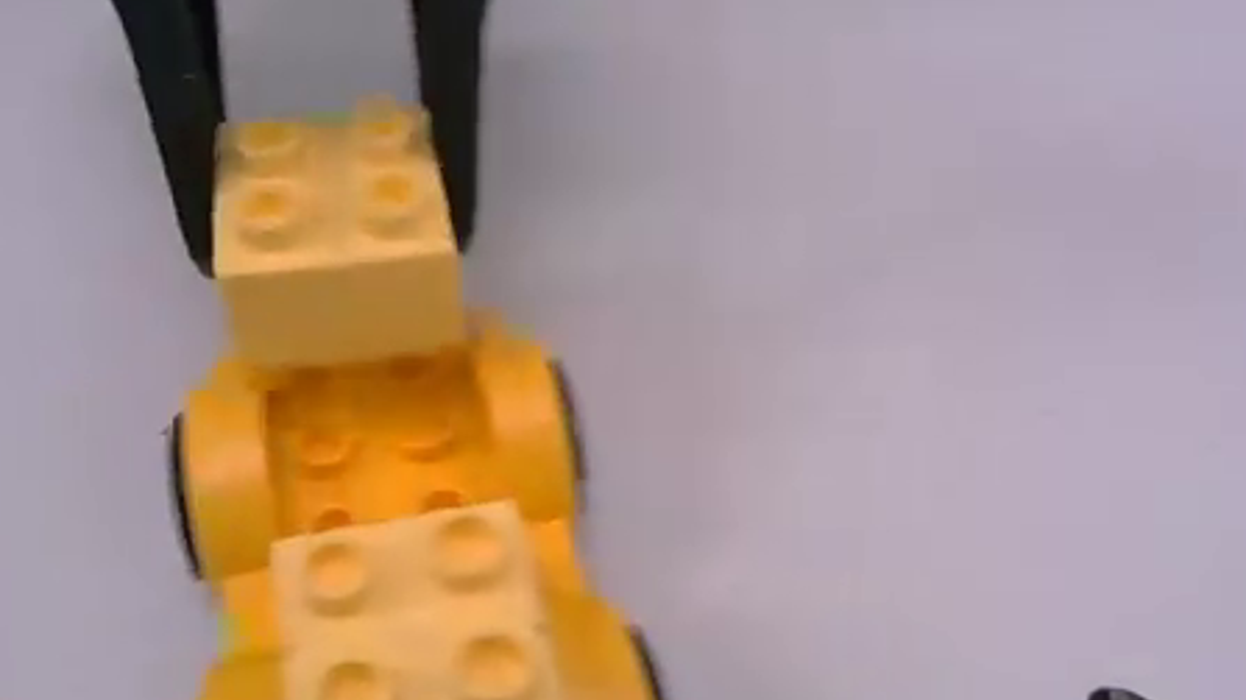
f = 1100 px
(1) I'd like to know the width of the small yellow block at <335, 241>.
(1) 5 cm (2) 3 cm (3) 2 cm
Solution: 2
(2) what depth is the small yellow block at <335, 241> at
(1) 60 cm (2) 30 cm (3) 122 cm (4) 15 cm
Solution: 4
